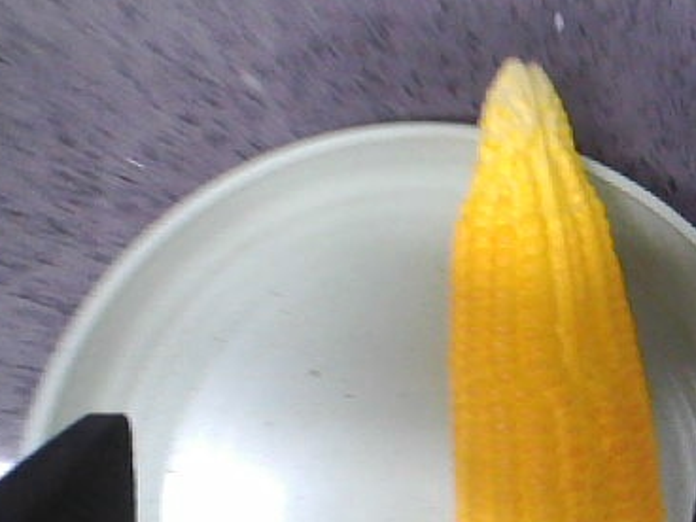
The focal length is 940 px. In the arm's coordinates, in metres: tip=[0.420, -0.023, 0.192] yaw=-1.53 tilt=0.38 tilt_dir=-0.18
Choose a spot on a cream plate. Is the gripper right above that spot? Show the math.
Cream plate: at (263, 337)
Where the gripper would land: (377, 360)
Error right in the picture: about -0.031 m
Error up in the picture: about 0.005 m
Picture right, in the arm's axes = (cos(yaw), sin(yaw)) = (cos(-1.53), sin(-1.53)) = (0.041, -0.999)
Picture up, in the arm's axes = (-sin(yaw), cos(yaw)) = (0.999, 0.041)
Move = error right * picture right + error up * picture up = -0.031 * (0.041, -0.999) + 0.005 * (0.999, 0.041) = (0.004, 0.031) m
New position = tip + move = (0.420, -0.023) + (0.004, 0.031) = (0.424, 0.008) m
Length of the move = sqrt(0.004^2 + 0.031^2) = 0.031 m
Lined up (within 0.02 m)? 0.031 >= 0.02, so no
